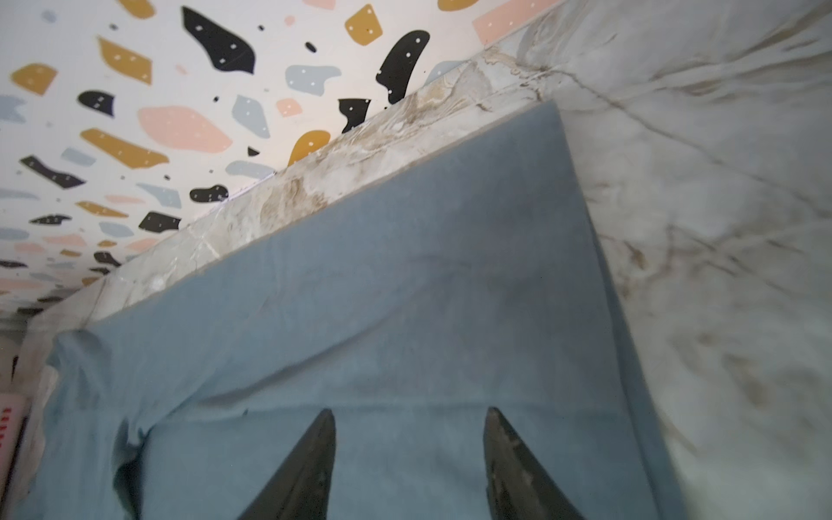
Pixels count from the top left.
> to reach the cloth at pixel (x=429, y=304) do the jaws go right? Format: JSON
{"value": true}
